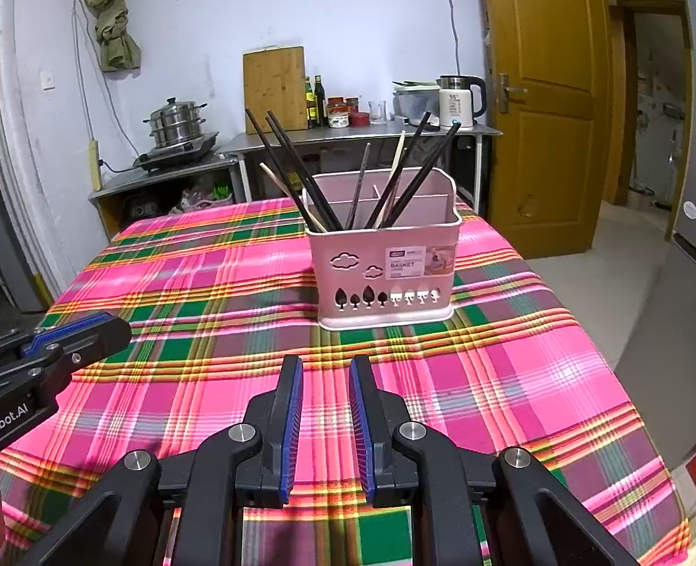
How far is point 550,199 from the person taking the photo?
1584mm

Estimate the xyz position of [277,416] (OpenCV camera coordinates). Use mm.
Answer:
(-19, 36, 87)

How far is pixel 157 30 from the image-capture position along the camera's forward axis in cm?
123.6

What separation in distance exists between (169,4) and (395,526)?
2.12 metres

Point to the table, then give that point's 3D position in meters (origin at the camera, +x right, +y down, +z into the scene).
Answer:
[190, 408], at (-0.143, 0.117, 0.278)

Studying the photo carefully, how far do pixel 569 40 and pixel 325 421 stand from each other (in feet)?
6.33

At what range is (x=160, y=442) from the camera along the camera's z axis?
0.24 m

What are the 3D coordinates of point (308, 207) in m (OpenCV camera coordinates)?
(-0.039, -0.074, 0.333)

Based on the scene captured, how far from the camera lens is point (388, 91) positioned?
5.148 ft

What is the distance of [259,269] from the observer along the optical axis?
47.5cm

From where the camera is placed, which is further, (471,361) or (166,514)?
(471,361)

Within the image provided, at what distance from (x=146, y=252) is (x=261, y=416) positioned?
1.974 feet

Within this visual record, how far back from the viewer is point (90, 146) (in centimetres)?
113.9

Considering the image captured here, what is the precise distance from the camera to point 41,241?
976 mm

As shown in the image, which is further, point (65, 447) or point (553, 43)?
point (553, 43)

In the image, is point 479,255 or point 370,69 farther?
point 370,69

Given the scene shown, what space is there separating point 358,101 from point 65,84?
4.732 feet

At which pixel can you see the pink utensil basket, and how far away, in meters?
(383, 269), 0.329 meters

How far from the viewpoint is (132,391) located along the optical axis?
29.3 centimetres
